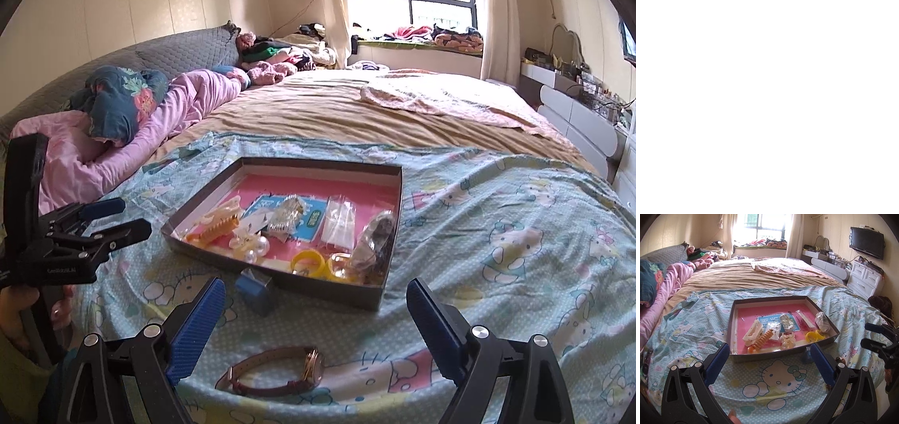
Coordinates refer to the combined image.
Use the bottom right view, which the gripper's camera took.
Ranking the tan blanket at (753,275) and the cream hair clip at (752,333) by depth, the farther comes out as the tan blanket.
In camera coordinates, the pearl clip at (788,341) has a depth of 22.7 centimeters.
